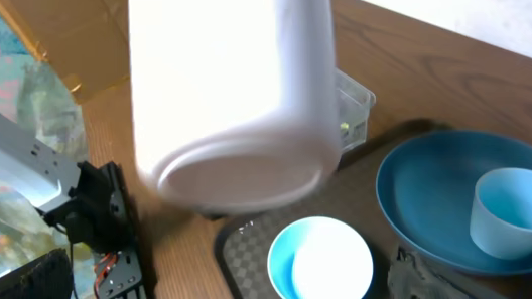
the light blue cup at (510, 212) horizontal side vs hand: right
measured depth of the light blue cup at (510, 212): 14 in
